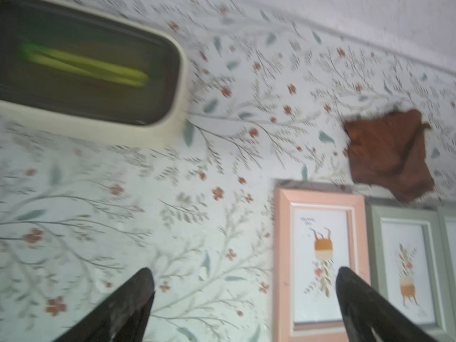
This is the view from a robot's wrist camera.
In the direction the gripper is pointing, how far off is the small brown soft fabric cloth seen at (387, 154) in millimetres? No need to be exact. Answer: About 238 millimeters
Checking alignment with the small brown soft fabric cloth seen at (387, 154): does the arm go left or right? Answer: Right
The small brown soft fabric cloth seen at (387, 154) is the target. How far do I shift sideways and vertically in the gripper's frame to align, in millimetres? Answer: Right by 234 millimeters, down by 38 millimeters
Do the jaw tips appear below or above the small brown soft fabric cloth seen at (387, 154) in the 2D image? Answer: Below
